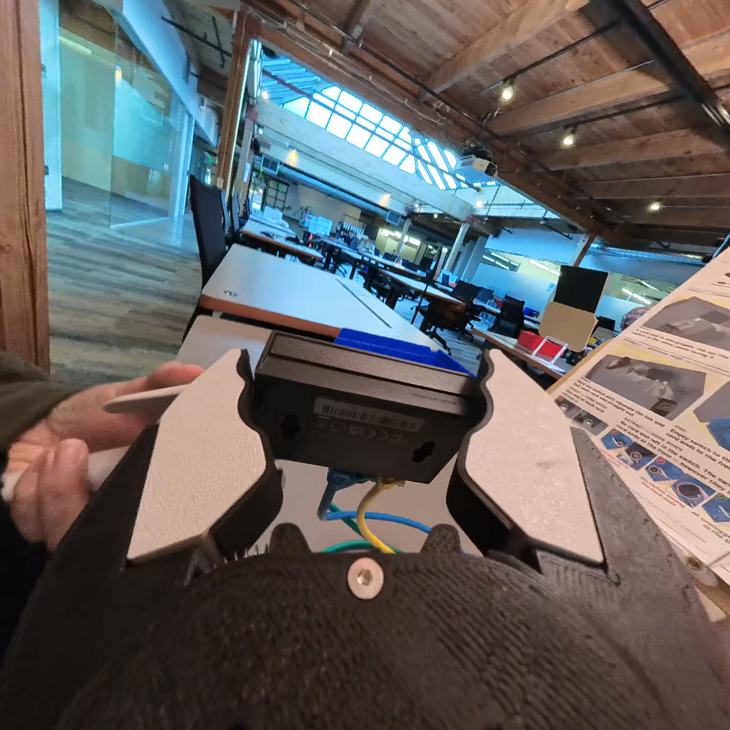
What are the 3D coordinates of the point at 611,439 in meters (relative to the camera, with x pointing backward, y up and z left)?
(-0.421, -0.103, -0.339)

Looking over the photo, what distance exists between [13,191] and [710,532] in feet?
3.751

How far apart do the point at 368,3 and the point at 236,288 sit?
166.87 inches

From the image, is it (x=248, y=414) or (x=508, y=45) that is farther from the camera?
(x=508, y=45)

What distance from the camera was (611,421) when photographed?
0.434 meters

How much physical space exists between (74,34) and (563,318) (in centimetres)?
626.2

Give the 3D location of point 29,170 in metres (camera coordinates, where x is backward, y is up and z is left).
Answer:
(-0.589, 0.375, 0.645)

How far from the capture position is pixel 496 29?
318.8cm

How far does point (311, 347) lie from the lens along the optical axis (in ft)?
0.383

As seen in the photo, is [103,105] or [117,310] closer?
[117,310]

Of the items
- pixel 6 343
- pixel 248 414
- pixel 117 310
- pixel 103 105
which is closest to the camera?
pixel 248 414

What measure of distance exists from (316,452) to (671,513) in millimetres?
440

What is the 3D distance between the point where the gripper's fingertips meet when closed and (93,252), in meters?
4.358

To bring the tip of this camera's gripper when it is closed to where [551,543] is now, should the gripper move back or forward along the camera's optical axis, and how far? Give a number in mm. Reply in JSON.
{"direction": "back", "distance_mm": 86}

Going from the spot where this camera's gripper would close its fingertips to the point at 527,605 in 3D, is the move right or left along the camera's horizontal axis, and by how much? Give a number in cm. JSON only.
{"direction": "right", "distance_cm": 2.5}

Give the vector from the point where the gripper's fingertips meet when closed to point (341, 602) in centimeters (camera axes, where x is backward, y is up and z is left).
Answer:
(9.7, -4.5, 0.4)

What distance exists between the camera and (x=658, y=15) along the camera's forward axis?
8.408 feet

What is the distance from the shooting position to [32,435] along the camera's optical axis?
180 mm

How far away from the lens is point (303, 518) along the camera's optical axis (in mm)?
322

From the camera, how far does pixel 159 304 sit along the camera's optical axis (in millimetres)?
2621

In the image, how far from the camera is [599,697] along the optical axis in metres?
0.039

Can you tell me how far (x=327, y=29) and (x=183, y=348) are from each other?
5.452m

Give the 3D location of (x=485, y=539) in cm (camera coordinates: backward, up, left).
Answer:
(-6.8, -3.9, -2.7)

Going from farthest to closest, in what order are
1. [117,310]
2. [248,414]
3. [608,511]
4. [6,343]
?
1. [117,310]
2. [6,343]
3. [248,414]
4. [608,511]

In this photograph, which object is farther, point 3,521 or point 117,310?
point 117,310

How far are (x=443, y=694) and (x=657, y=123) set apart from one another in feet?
19.478

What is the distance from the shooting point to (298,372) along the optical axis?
0.108 meters
